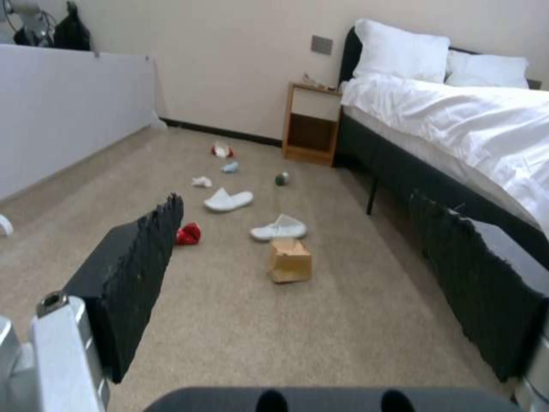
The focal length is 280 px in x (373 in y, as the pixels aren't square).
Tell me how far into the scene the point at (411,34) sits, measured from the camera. Roughly 2.206 meters.
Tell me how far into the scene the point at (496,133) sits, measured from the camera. Roughly 0.745 meters.
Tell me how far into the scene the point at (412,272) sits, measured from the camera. Roughly 1.132 meters.
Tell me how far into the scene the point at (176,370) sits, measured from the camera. Roughly 0.621 meters.
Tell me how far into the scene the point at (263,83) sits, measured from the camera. Roughly 2.384 meters.
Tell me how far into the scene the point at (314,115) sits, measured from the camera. Roughly 2.152 meters.
